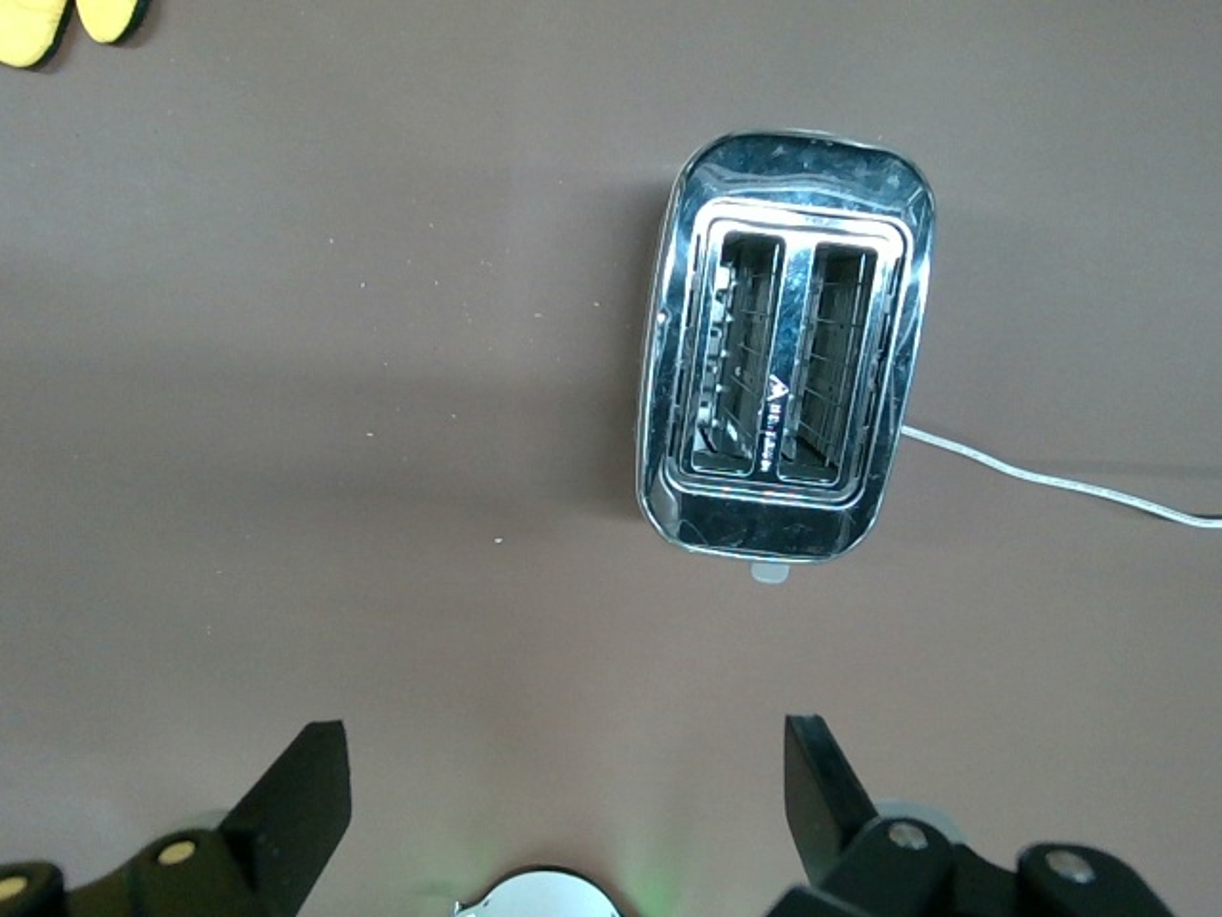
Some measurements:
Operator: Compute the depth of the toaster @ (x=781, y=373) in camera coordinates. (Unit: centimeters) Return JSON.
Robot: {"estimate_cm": 42.7}
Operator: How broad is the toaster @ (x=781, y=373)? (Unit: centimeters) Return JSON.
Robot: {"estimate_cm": 15.5}
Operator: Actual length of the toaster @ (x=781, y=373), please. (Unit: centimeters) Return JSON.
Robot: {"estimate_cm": 24.6}
